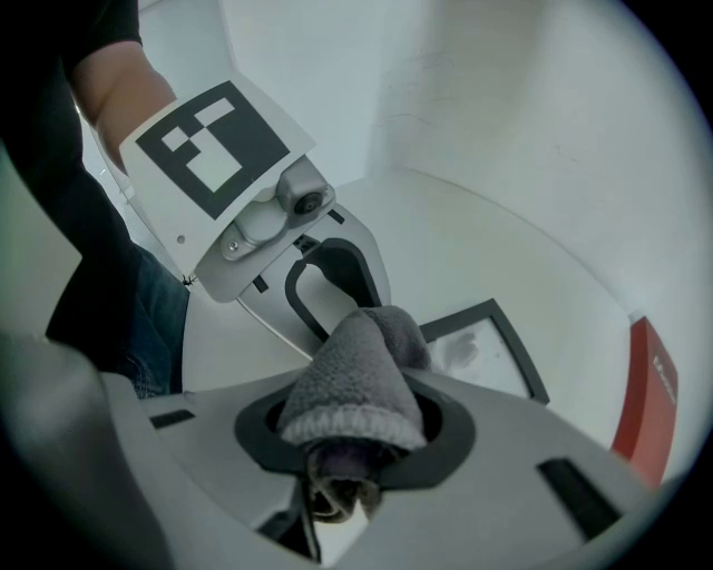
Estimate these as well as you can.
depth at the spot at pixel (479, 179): 28.3 centimetres.
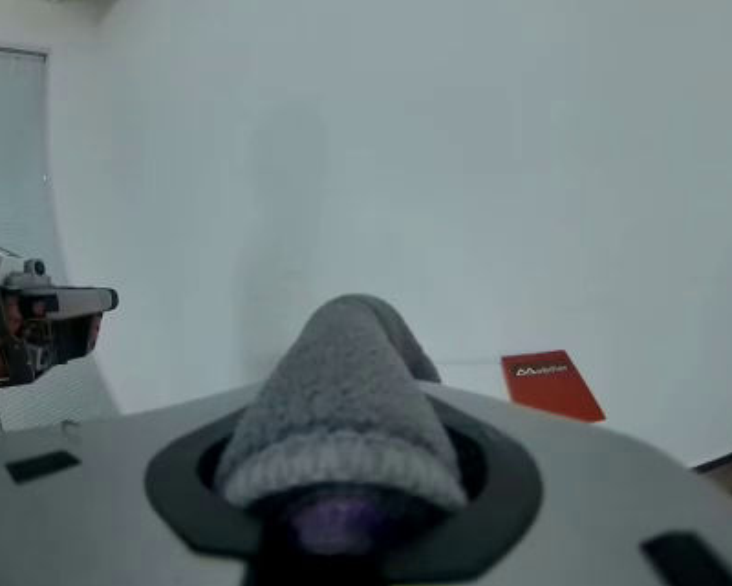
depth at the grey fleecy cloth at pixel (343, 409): 5.5 centimetres.
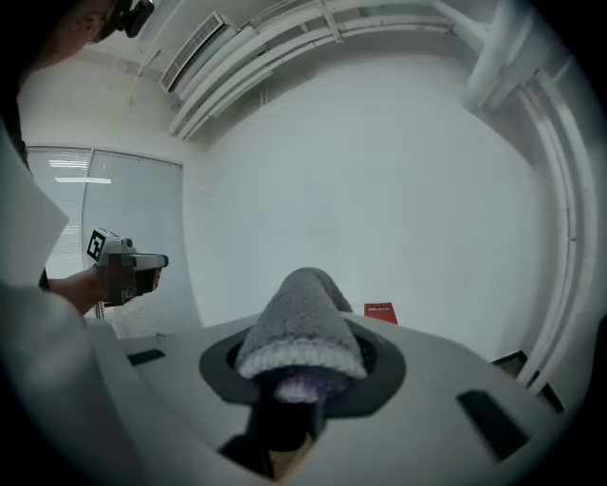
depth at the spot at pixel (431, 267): 65.4 centimetres.
